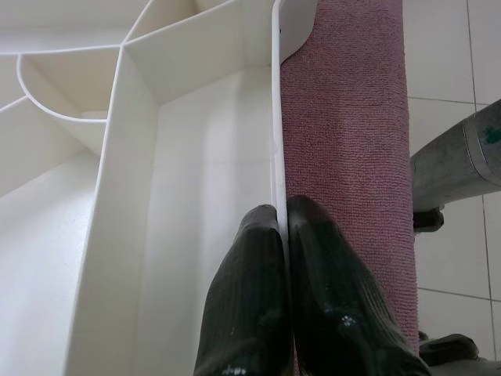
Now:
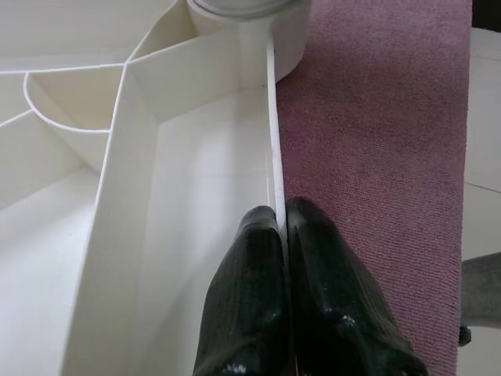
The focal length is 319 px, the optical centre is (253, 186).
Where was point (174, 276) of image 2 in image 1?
[146, 171]
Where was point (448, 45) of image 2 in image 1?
out of view
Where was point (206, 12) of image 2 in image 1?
out of view
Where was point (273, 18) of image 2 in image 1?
out of view
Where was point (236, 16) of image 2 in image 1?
out of view
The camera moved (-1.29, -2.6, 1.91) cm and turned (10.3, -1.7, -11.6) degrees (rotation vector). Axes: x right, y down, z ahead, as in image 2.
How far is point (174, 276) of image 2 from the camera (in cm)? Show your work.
Match in image 1: (146, 171)
Lens distortion: small
Without the rotation = (146, 171) rotated by (-10.3, 1.7, 11.6) degrees = (156, 208)
Parallax in y = 208 − 276 = -68 px
Pixels from centre = 208 − 186 = 22 px
Depth = (focal length × move down − pixels from centre × move ahead) / parallax = (319 × (-2.6) − 22 × 1.91) / (-68) = (-829.4 − 42.02) / (-68) = -871.42 / (-68) = 12.8 cm
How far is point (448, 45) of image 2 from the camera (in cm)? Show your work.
Match in image 1: out of view, so can't triangulate
Estimated depth ≈ 16.7 cm
